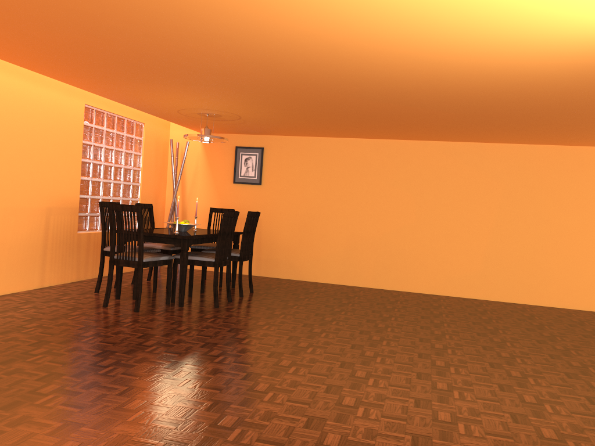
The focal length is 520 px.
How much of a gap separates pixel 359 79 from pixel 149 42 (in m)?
1.31

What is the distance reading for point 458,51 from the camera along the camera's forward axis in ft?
8.61

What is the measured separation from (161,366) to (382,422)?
1.17 m

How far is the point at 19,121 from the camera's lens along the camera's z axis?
4173 mm

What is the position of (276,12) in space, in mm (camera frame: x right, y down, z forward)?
(-93, -924, 2262)

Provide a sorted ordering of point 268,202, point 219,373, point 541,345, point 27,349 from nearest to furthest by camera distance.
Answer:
1. point 219,373
2. point 27,349
3. point 541,345
4. point 268,202

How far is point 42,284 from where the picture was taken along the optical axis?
456 cm

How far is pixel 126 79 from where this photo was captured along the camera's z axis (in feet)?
12.3

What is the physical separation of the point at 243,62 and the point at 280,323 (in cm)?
186

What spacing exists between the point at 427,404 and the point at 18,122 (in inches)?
148

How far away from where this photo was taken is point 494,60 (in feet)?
8.91

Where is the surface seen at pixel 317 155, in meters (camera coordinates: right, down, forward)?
(0.24, -0.79, 6.09)

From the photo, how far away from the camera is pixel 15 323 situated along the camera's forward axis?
3.29 m

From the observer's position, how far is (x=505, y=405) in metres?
2.44

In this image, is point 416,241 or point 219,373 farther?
point 416,241

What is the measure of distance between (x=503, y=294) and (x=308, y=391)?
151 inches

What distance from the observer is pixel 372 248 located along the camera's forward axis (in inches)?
234

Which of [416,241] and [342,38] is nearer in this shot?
[342,38]

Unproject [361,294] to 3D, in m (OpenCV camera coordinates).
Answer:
(0.67, 0.75, 5.41)

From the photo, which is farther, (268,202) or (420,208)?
(268,202)

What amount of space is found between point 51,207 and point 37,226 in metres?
0.23

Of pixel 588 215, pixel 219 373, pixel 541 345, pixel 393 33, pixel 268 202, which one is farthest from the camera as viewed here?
pixel 268 202

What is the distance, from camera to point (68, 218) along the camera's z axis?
4.82m
